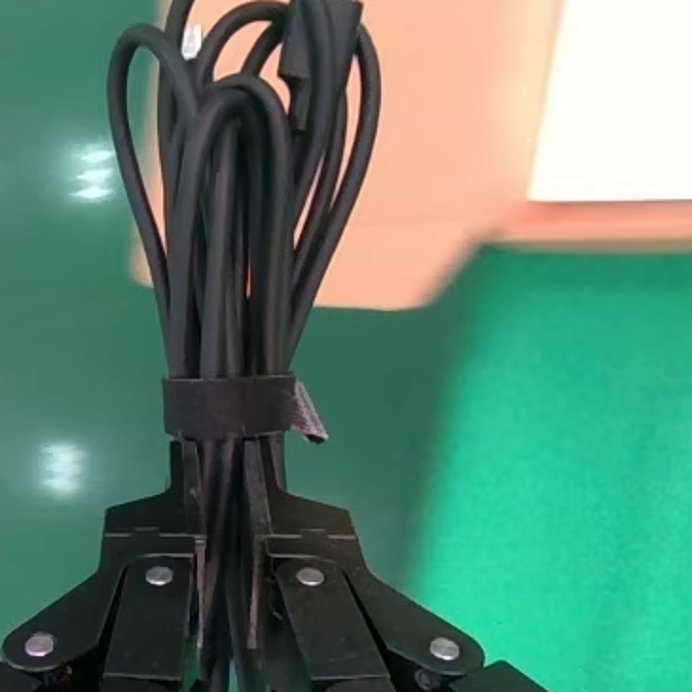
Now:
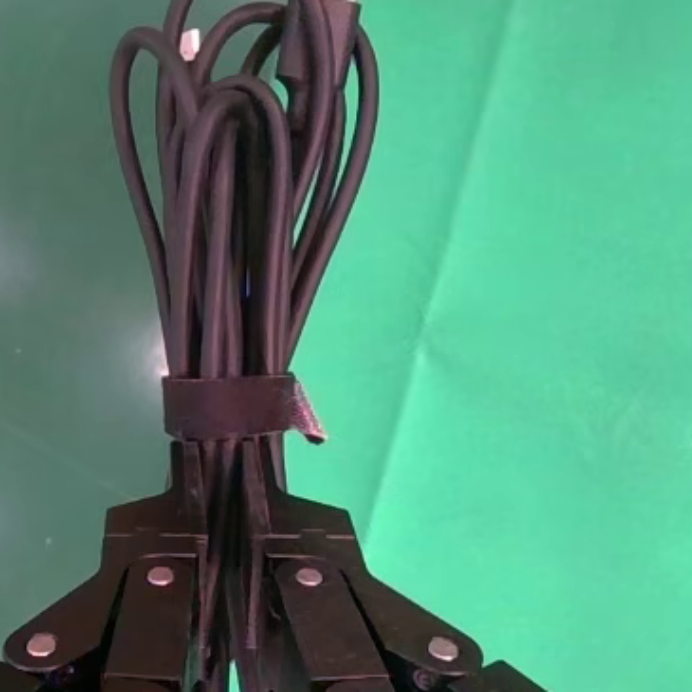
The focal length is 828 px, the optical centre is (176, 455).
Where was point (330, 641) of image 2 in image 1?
on the gripper
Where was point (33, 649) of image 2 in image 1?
on the gripper
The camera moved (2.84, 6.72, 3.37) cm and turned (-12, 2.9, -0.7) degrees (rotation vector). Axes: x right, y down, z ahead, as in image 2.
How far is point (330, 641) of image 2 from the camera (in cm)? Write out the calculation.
Match in image 1: it moves with the camera, so can't triangulate
Depth ≈ 10.9 cm
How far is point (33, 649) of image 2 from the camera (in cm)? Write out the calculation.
Match in image 1: it moves with the camera, so can't triangulate
Depth ≈ 11.0 cm
